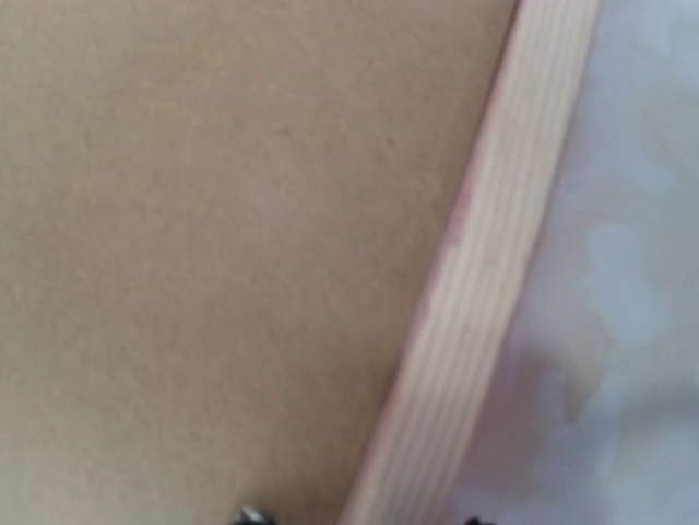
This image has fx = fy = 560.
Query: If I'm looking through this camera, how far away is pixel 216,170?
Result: It's 102 millimetres away.
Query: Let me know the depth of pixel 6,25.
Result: Around 108 millimetres.
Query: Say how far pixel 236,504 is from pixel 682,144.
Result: That's roughly 115 millimetres.
